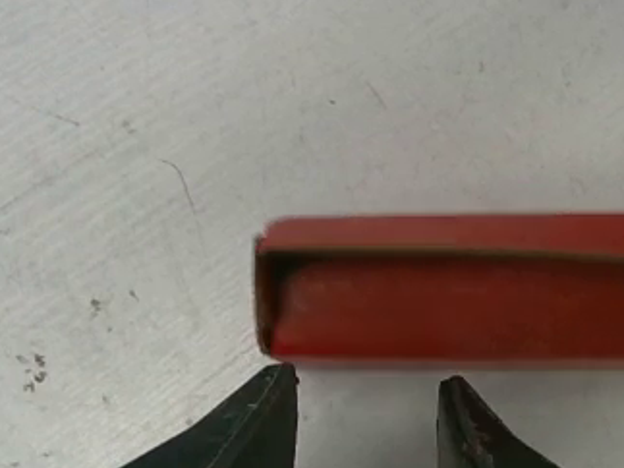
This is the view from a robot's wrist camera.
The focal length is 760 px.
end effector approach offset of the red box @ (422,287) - 25 millimeters.
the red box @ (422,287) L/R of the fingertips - Right.
